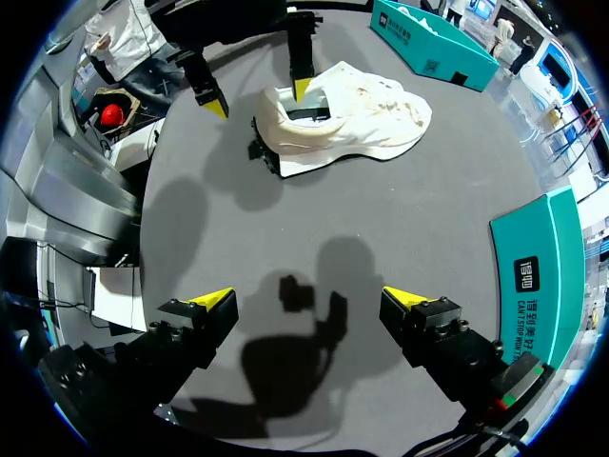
1. Nearer to camera: the surface at x=465, y=116, or the surface at x=439, y=197?
the surface at x=439, y=197
2. In the actual world, the surface at x=305, y=248 is how far from the surface at x=465, y=116 (m)?
approximately 0.487 metres
3. How much is the distance from the surface at x=427, y=241 to the surface at x=325, y=170 (m)?
approximately 0.181 metres
4. Which sits closer to the camera, the surface at x=266, y=61 or the surface at x=305, y=248, in this frame?
the surface at x=305, y=248
5. Estimate depth: the surface at x=204, y=253. Measure in m.
approximately 0.255 metres
